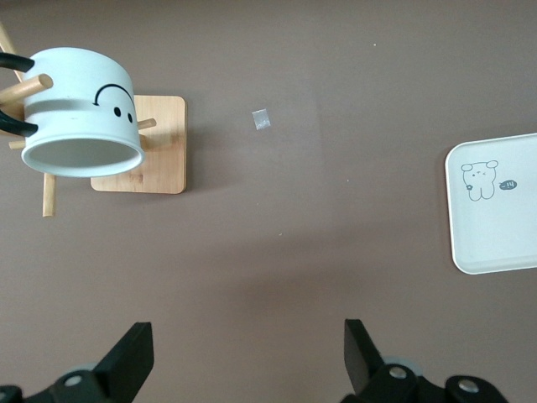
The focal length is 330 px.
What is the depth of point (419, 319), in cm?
55.6
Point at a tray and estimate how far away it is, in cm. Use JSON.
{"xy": [495, 206], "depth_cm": 53.3}
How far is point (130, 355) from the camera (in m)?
0.126
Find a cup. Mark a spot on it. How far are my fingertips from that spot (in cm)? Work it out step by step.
Where the fingertips would meet: at (250, 328), depth ≈ 16.4 cm
Cup: at (80, 117), depth ≈ 25.5 cm
Ahead = object depth − fingertip depth = 25.5 − 16.4 = 9.1 cm
Right of the fingertips ≈ -14.1 cm
Down from the fingertips ≈ -13.2 cm
Straight-line distance = √(ahead² + right² + down²) = √(9.1² + (-14.1)² + (-13.2)²) = 21.4 cm
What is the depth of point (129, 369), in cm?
12.6
